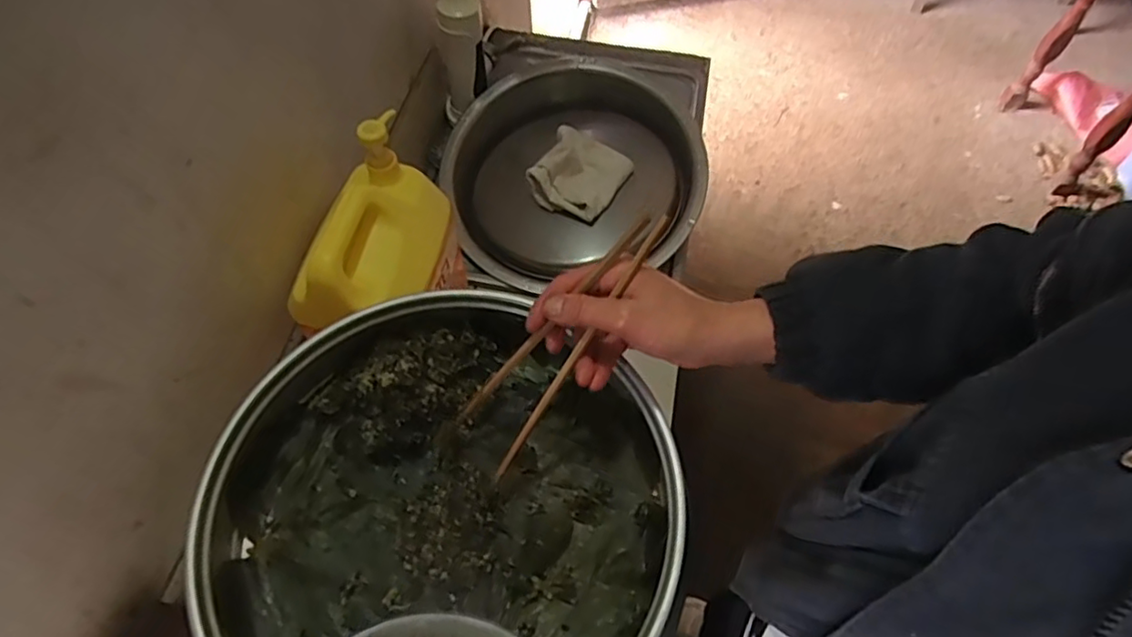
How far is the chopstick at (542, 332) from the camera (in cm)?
45.3
